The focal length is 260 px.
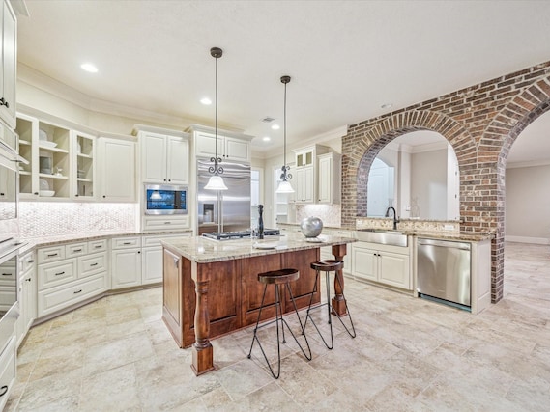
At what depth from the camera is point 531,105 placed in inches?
122

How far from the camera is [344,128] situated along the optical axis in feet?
17.5

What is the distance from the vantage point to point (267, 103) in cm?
411

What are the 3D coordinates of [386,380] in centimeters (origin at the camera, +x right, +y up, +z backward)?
(82, -130, -198)

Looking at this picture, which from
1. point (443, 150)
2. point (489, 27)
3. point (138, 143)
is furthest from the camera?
point (443, 150)

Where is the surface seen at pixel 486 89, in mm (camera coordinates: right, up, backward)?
(2660, 1475, -3409)

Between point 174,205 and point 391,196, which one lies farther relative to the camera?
point 391,196

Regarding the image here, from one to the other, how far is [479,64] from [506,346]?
9.60ft

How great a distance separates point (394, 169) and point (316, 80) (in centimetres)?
461

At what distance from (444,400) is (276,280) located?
1357 mm

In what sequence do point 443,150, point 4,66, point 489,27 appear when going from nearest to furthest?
point 4,66 < point 489,27 < point 443,150

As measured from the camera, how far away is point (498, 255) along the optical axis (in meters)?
3.44

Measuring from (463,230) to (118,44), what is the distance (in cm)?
466

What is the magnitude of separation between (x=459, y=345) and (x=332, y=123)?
4.00 m

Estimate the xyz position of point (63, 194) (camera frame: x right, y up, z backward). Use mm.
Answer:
(-2791, 154, -3379)

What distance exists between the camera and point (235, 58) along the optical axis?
2823 millimetres

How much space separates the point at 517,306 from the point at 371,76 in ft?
11.3

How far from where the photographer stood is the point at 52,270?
2886 mm

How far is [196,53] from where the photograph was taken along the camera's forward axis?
107 inches

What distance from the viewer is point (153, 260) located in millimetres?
3984

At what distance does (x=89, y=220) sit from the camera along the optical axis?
3.90 meters

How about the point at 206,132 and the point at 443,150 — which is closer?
the point at 206,132

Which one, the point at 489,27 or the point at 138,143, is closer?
the point at 489,27
